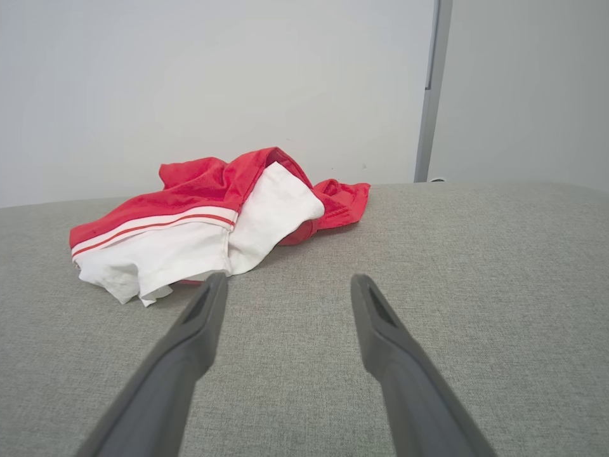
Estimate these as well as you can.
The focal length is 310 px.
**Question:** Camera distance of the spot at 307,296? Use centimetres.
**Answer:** 24.6 cm

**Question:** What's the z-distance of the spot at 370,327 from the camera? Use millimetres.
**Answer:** 87 mm

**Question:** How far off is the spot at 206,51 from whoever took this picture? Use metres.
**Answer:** 0.571 m

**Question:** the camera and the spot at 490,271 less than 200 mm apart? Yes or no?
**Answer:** no

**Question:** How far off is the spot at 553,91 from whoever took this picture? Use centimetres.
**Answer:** 60.4 cm

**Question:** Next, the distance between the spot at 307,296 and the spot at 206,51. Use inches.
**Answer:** 20.7 in

